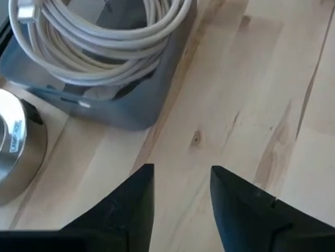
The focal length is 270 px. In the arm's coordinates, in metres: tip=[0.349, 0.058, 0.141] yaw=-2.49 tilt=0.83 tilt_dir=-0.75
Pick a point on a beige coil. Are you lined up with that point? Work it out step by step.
Beige coil: pixel (99, 17)
Going straight down, the gripper lands at: (198, 221)
Error right in the image ≈ -0.112 m
Error up in the image ≈ 0.256 m
Image right, in the arm's axes = (cos(yaw), sin(yaw)) = (cos(-2.49), sin(-2.49)) = (-0.795, -0.606)
Image up, in the arm's axes = (-sin(yaw), cos(yaw)) = (0.606, -0.795)
Move = error right * image right + error up * image up = -0.112 * (-0.795, -0.606) + 0.256 * (0.606, -0.795) = (0.244, -0.136) m
New position = tip + move = (0.349, 0.058) + (0.244, -0.136) = (0.593, -0.078) m
Distance to move = sqrt(0.244^2 + (-0.136)^2) = 0.279 m
Lined up (within 0.02 m)? 0.279 >= 0.02, so no
